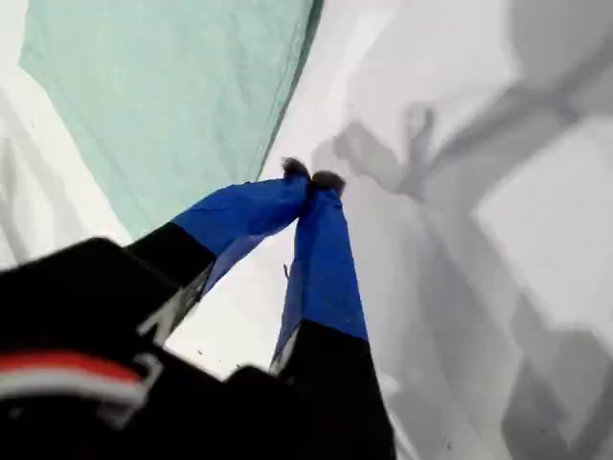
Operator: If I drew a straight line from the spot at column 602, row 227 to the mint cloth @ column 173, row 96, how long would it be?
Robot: About 0.20 meters
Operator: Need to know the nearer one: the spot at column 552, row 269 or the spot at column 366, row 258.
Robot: The spot at column 552, row 269
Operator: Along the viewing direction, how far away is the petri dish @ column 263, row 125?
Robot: No petri dish in this image
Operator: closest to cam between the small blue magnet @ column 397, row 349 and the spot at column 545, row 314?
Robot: Not visible
